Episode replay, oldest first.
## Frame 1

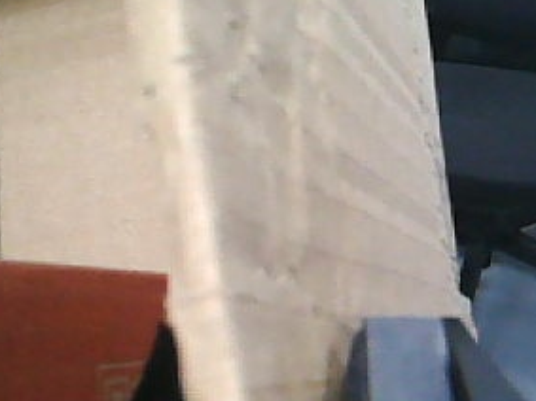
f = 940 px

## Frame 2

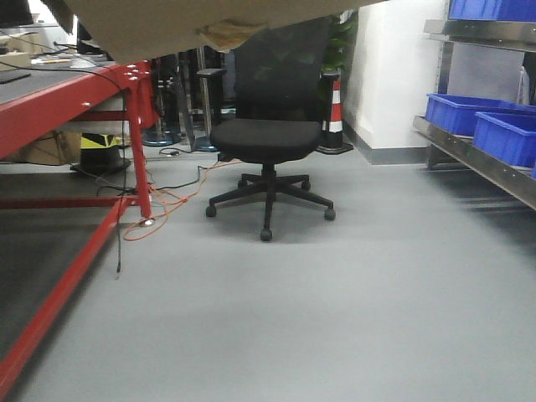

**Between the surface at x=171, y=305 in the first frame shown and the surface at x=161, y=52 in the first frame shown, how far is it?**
Around 2.3 cm

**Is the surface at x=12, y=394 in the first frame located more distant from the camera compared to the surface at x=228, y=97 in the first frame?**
Yes

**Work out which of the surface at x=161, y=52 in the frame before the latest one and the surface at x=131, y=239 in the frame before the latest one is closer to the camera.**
The surface at x=161, y=52 in the frame before the latest one

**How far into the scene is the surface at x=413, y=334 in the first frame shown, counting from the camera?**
Around 10.1 cm

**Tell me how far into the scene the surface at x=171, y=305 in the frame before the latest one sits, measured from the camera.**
Around 8.1 cm

